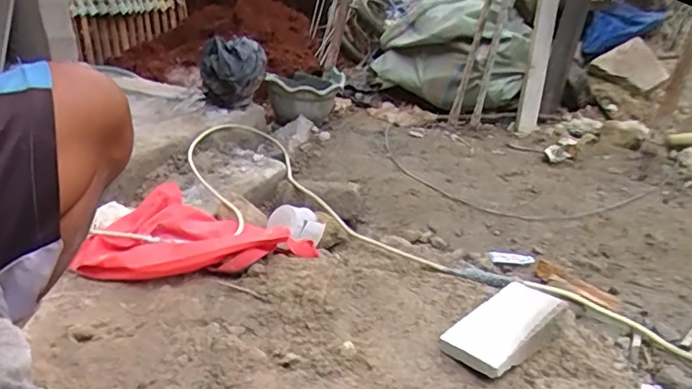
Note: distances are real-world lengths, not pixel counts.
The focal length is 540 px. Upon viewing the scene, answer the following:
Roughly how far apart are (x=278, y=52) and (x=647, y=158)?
1.423 meters

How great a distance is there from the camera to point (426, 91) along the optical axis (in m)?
1.896

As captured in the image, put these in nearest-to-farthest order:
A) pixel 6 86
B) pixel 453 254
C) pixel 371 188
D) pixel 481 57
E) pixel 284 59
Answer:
pixel 6 86 < pixel 453 254 < pixel 371 188 < pixel 481 57 < pixel 284 59

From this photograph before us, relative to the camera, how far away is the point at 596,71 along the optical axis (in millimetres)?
1911

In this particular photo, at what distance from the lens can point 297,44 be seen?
2257 millimetres

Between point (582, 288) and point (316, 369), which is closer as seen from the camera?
point (316, 369)

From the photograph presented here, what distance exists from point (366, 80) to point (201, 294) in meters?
1.422

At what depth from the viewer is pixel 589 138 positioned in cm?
162.7

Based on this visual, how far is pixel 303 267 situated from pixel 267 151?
2.179 feet

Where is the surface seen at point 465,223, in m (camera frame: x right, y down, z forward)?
(0.281, 0.068, 1.260)

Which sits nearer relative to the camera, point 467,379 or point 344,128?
point 467,379

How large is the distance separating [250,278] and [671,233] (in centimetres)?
93.0

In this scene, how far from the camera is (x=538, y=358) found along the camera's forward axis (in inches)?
31.54

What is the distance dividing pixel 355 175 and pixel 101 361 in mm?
817

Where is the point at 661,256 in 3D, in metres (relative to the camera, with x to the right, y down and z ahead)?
(0.662, 0.130, 1.124)

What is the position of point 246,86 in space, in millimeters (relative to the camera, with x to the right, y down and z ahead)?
(-275, -299, 1486)

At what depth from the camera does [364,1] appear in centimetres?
260.1

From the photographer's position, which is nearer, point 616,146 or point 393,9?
point 616,146

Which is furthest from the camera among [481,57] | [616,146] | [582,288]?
[481,57]

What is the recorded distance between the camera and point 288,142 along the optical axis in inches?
61.77

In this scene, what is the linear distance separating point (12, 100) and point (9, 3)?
163.1cm

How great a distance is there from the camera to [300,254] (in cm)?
101.8

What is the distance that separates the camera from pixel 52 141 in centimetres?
45.8
